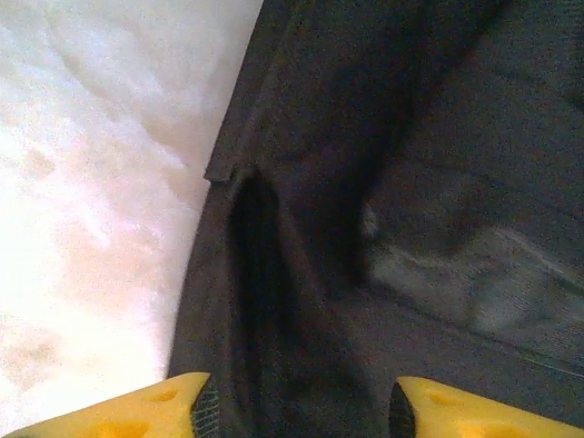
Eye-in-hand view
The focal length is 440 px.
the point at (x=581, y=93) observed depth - 0.194 m
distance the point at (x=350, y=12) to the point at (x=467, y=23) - 0.056 m
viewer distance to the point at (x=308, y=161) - 0.208 m
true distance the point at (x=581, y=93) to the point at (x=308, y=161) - 0.126 m
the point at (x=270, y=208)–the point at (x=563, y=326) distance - 0.159 m
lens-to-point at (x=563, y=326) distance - 0.215 m
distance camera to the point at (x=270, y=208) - 0.205 m
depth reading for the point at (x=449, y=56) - 0.210 m
